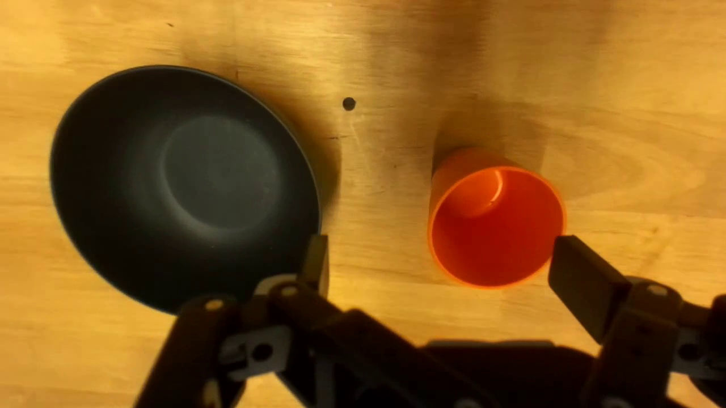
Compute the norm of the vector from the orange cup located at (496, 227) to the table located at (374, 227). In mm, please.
97 mm
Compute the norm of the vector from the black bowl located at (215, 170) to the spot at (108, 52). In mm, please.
110 mm
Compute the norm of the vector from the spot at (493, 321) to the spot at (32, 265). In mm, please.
414 mm
